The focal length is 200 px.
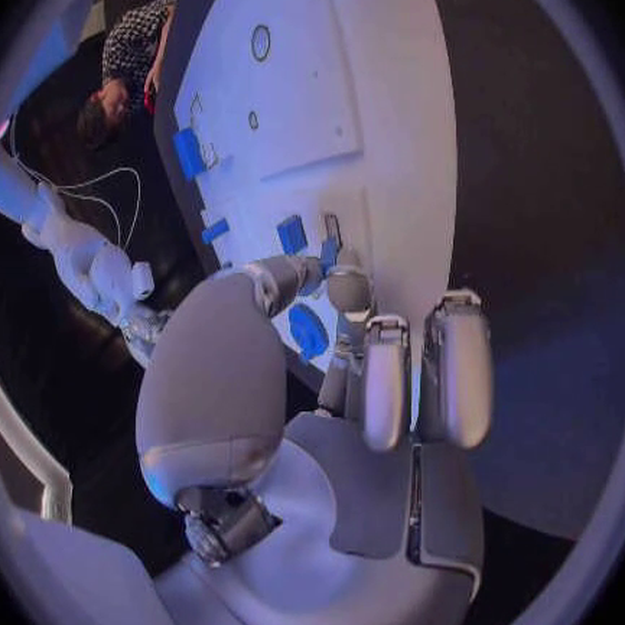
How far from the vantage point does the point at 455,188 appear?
2.85 inches

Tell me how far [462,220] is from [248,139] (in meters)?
0.17

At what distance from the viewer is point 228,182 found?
0.665 ft

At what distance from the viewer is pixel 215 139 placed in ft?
0.51

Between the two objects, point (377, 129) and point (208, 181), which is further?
point (208, 181)

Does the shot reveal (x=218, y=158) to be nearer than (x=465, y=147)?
No

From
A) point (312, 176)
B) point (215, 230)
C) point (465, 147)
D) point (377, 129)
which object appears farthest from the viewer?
point (215, 230)

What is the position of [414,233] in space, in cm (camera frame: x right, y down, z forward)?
(5.8, -3.6, 9.9)

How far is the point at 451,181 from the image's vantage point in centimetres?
7.2

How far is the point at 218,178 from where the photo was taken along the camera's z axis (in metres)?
0.22

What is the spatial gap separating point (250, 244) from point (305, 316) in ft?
0.34

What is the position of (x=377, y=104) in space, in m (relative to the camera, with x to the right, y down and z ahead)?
(0.034, -0.084, 0.074)

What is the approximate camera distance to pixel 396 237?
10.8cm

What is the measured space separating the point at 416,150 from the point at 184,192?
0.50 metres

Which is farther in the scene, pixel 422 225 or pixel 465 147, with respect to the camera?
pixel 422 225

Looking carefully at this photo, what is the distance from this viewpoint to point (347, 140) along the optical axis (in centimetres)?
9.0

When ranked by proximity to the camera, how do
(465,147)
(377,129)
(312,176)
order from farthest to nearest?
(312,176)
(377,129)
(465,147)

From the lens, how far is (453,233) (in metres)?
0.08

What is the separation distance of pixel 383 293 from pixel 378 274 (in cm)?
1.2

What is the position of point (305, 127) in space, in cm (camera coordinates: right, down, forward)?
(-0.4, -9.3, 10.1)

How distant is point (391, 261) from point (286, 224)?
80 millimetres

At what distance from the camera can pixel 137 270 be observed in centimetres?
25.5

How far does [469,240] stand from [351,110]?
3.25 inches
